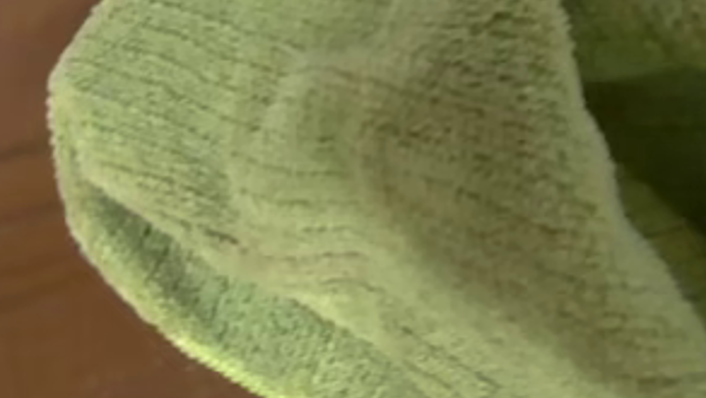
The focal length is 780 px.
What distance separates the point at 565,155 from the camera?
14.2 centimetres

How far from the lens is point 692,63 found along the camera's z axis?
0.514 feet

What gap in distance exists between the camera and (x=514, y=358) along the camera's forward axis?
151 millimetres

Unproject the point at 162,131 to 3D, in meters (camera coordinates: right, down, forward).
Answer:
(-0.048, -0.017, 0.199)

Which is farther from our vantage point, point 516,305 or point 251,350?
point 251,350

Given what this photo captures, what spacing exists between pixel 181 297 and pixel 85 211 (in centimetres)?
3.6

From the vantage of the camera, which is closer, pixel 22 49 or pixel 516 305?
pixel 516 305

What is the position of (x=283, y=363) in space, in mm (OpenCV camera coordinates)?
(-18, 43, 208)

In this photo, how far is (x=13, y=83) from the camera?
263mm

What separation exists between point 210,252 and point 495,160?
83 millimetres

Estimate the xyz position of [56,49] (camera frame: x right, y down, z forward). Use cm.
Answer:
(-9.8, -5.0, 26.1)

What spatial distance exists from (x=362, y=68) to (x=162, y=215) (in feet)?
0.22

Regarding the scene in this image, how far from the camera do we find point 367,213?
0.16 metres

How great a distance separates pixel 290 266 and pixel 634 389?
0.08 metres

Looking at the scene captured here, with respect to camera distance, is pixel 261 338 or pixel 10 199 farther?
pixel 10 199

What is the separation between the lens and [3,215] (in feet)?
0.83

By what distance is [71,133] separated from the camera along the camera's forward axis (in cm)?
20.7

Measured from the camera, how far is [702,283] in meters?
0.16

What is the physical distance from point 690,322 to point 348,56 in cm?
8.7

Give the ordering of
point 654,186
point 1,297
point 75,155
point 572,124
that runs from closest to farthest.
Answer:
point 572,124, point 654,186, point 75,155, point 1,297

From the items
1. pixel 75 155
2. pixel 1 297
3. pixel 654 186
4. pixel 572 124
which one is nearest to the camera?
pixel 572 124

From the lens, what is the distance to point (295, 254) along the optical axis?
0.18 meters
